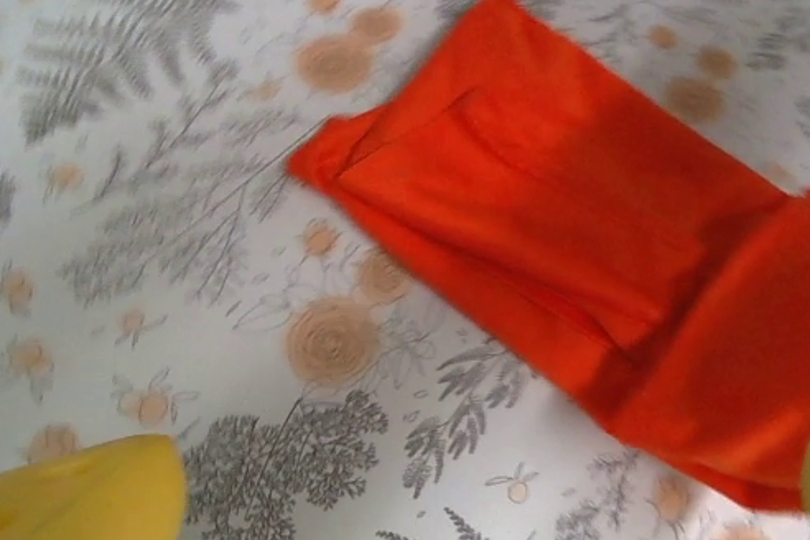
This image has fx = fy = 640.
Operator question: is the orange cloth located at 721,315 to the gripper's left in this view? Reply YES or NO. NO
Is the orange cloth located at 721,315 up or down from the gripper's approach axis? down
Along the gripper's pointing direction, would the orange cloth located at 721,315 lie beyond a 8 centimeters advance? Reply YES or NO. YES
